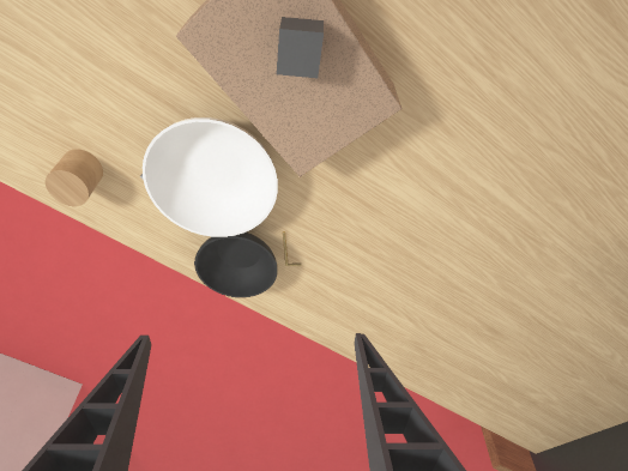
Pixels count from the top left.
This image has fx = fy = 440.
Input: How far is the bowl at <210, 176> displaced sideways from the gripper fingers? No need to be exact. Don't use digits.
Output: Seven centimetres left.
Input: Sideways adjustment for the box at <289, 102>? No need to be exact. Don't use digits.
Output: Two centimetres right.
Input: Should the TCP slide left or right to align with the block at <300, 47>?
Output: Right.
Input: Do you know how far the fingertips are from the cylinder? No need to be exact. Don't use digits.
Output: Forty-three centimetres.
